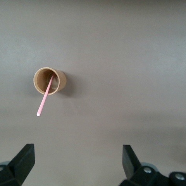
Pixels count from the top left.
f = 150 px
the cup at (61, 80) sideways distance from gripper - left by 7.8 cm
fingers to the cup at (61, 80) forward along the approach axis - 33.3 cm
